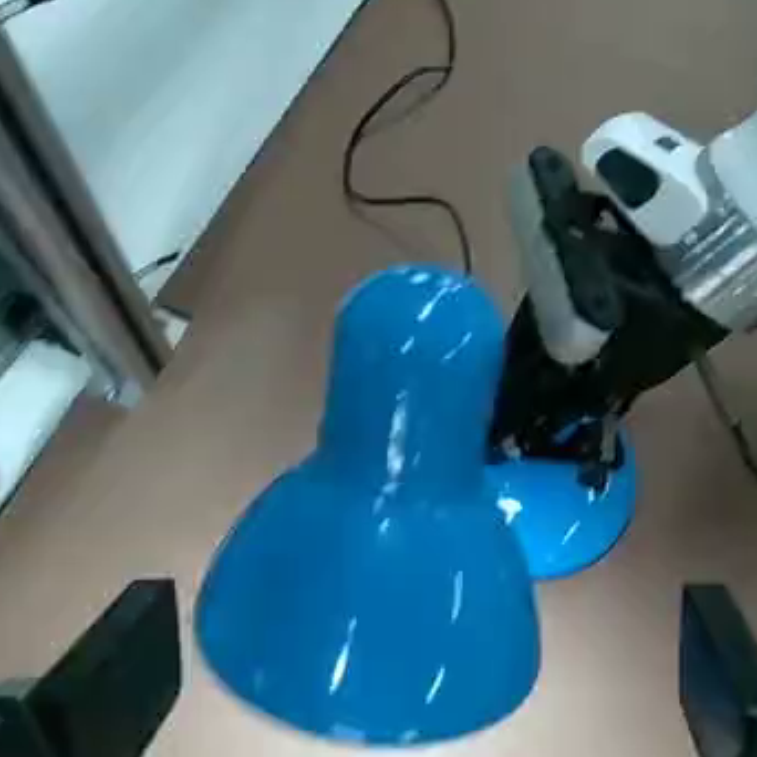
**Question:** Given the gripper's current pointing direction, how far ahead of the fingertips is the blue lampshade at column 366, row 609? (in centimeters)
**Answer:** 6.5

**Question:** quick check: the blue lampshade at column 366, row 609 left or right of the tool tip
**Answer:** left

